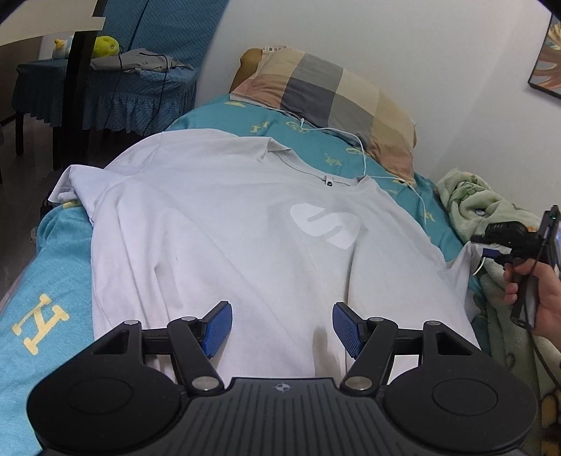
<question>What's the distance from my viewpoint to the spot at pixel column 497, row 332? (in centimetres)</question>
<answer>34.3 cm</answer>
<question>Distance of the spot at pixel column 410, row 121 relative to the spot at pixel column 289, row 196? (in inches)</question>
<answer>37.5 in</answer>
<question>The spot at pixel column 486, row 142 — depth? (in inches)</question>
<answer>35.4 in</answer>
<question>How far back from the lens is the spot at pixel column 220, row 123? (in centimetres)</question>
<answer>48.5 cm</answer>
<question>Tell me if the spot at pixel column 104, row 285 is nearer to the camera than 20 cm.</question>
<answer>yes</answer>
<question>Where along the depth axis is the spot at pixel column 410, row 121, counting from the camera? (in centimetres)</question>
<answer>97.1 cm</answer>
